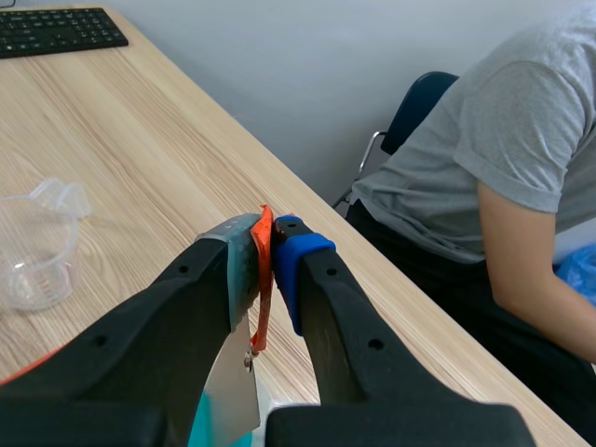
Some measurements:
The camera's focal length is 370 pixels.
**Question:** Say how much deeper point <464, 156> sits than the tag @ <262, 279>. No need to be exact. Answer in a sentence.
**Answer:** Point <464, 156> is 45 centimetres farther back.

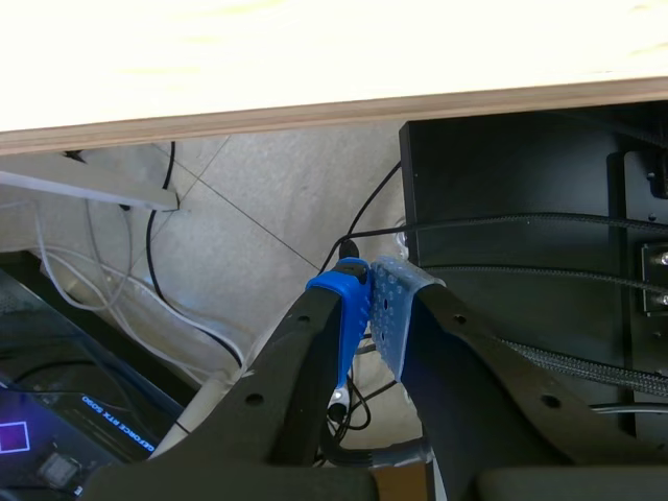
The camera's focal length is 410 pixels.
**Question:** Say how much deeper point <26, 227> sits than point <224, 84>. No need to be exact. Answer in a sentence.
**Answer:** Point <26, 227> is 63 centimetres farther back.

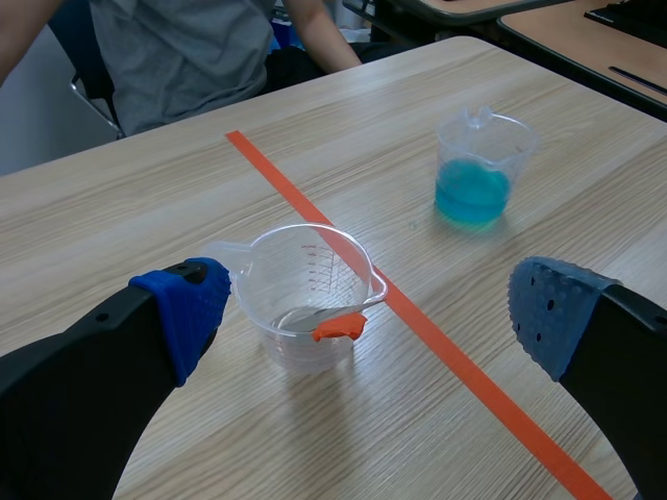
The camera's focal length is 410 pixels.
**Question:** Say how much deeper point <443, 276> sits than point <638, 430>. No need to be exact. Answer in a sentence.
**Answer:** Point <443, 276> is 31 centimetres farther back.

